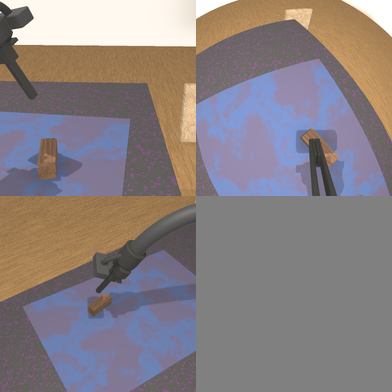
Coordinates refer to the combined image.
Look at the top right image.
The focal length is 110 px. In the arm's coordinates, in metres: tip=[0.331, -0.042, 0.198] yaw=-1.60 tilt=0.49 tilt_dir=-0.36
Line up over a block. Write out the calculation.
Block: at (326, 148)
Where the gripper would land: (300, 143)
Offset right in the image ≈ 0.048 m
Offset up in the image ≈ -0.012 m
Image right, in the arm's axes = (cos(yaw), sin(yaw)) = (cos(-1.60), sin(-1.60)) = (-0.029, -1.000)
Image up, in the arm's axes = (-sin(yaw), cos(yaw)) = (1.000, -0.029)
Move = offset right * image right + offset up * image up = 0.048 * (-0.029, -1.000) + (-0.012) * (1.000, -0.029) = (-0.013, -0.048) m
Target = tip + move = (0.331, -0.042) + (-0.013, -0.048) = (0.318, -0.090) m
Distance to move = sqrt((-0.013)^2 + (-0.048)^2) = 0.050 m
Lined up before the move (within 0.02 m)? 0.050 >= 0.02, so no
